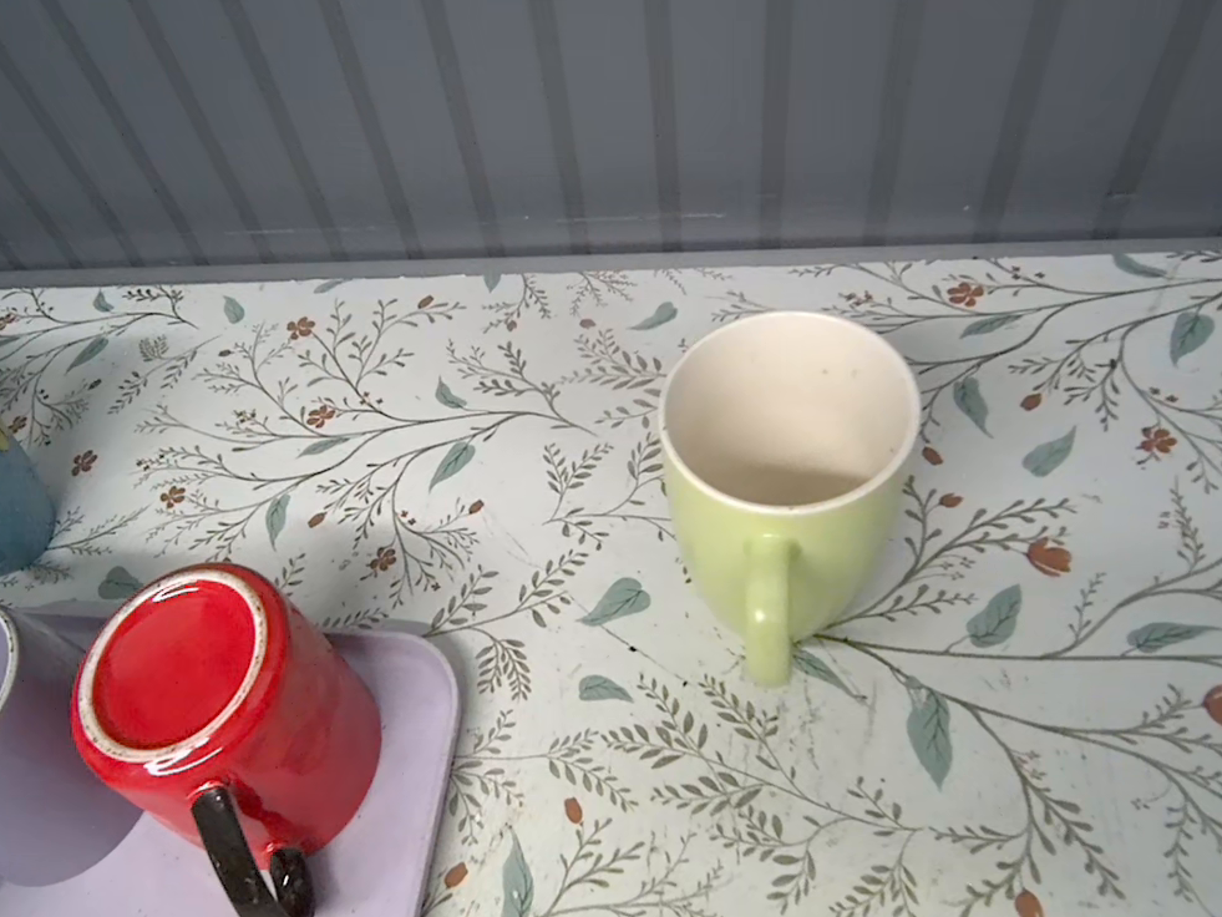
**Cropping away the half of the image with the red mug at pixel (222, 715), which half would be kept, left or right?**
Right

**If you cut the photo in half but wanted to keep the red mug, which half would you throw away, left or right?**
Right

